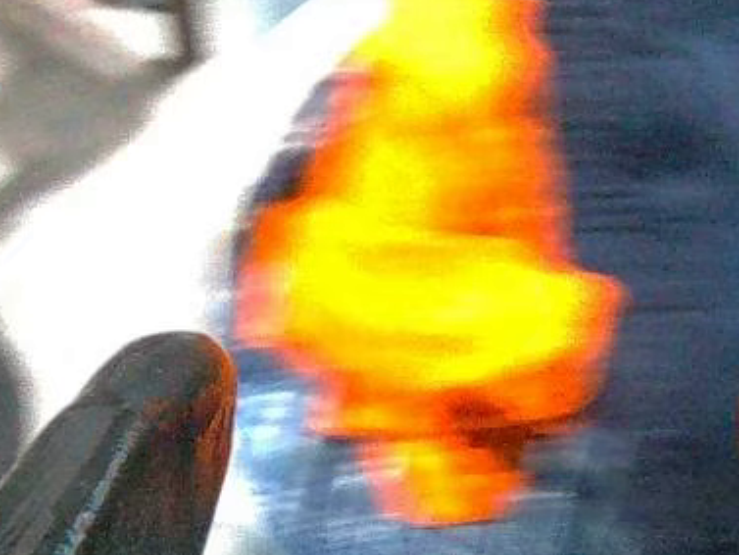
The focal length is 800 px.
What's the range from the camera to point (208, 412)? Round it. Spell it out.

Nine centimetres.

What's the range from the camera to the orange cloth at (422, 304)? Round it. Spell it out.

Nineteen centimetres.

What's the range from the camera to point (440, 20)? Round it. Spell it out.

Twenty-two centimetres.

What's the range from the camera to point (549, 487)? Round it. Spell it out.

Nineteen centimetres.

What's the range from the camera to point (624, 128)? Round it. Spell it out.

Twenty-two centimetres.

What's the range from the camera to point (110, 269)? Round it. Spell it out.

Ninety-one centimetres.

farther from camera: point (522, 412) than point (516, 85)? True or false?

False.

how far is the orange cloth at (422, 304) from point (549, 487) in real life
Round it. Spell it out.

Five centimetres.

